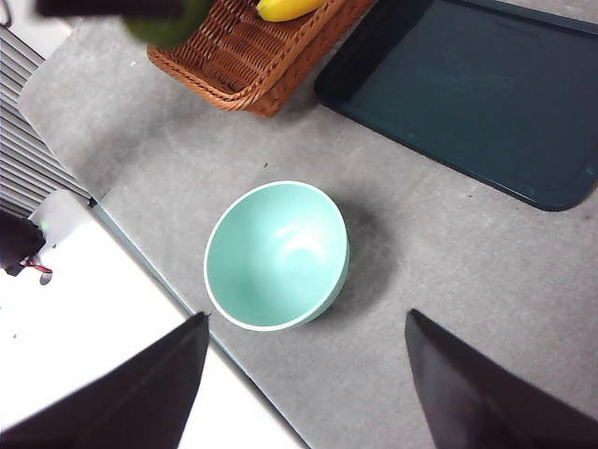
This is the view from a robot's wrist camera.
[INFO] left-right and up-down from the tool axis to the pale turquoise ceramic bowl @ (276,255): Left 1.1 in, down 3.6 in
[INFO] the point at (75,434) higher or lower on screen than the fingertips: Lower
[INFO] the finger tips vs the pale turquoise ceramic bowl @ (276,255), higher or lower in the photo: Lower
